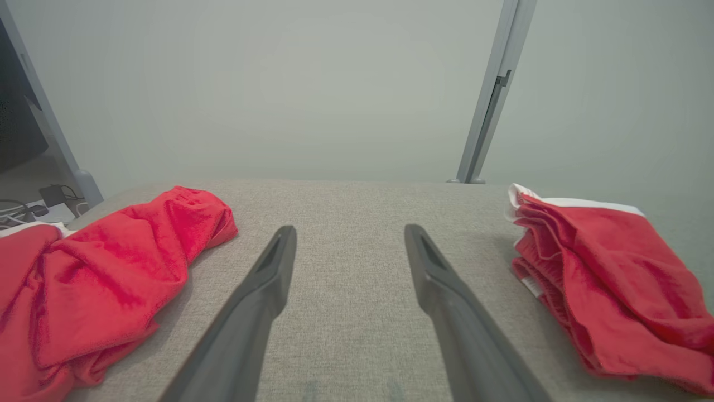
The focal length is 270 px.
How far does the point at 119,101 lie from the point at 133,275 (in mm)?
627

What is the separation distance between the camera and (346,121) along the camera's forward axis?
63.8 cm

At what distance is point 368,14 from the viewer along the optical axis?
1.726ft

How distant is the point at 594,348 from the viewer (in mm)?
150

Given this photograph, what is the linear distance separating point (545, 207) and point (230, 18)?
62.6 cm

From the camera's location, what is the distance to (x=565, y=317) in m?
0.19

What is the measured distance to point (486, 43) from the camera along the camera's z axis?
56.0cm

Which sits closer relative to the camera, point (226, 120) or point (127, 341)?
point (127, 341)

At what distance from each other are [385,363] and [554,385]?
0.11 m

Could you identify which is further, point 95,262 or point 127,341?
point 95,262

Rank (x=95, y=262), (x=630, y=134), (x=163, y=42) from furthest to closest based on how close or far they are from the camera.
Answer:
(x=630, y=134), (x=163, y=42), (x=95, y=262)

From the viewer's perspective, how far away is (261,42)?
545 millimetres

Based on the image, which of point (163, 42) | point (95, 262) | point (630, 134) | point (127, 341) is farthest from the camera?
point (630, 134)

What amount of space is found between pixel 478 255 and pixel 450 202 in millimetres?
111

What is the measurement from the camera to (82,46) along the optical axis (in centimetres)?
52.4

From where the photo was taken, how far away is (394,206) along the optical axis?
0.34 m

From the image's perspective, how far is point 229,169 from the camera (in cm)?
69.1

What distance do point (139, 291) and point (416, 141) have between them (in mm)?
618

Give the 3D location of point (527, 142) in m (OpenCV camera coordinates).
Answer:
(0.437, -0.182, 0.688)

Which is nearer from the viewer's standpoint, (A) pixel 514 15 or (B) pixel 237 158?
(A) pixel 514 15

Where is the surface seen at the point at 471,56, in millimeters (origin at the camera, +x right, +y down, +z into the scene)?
(244, -335, 572)

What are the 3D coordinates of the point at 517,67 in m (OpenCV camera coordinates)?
(0.358, -0.325, 0.594)

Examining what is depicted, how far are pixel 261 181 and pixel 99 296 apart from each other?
0.25m
